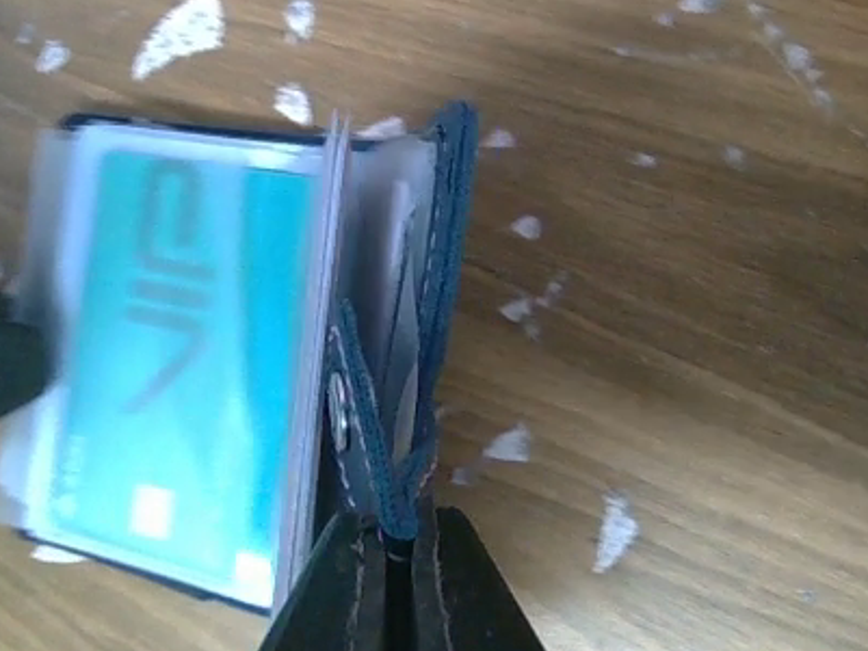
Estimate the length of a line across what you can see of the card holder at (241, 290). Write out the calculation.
Actual span ≈ 9.8 cm
Opposite edges: (195, 591), (257, 132)
Span in pixels = √((257 - 195)² + (591 - 132)²) = 463 px
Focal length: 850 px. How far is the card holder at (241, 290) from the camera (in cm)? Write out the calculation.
Depth = focal length · actual span / span in pixels = 850 · 9.8 / 463 = 18.0 cm
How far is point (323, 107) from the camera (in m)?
0.181
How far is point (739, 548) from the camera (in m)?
0.146
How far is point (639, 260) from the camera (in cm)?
15.4
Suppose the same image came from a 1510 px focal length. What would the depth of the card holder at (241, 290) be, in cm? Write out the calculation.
Depth = focal length · actual span / span in pixels = 1510 · 9.8 / 463 = 32.0 cm
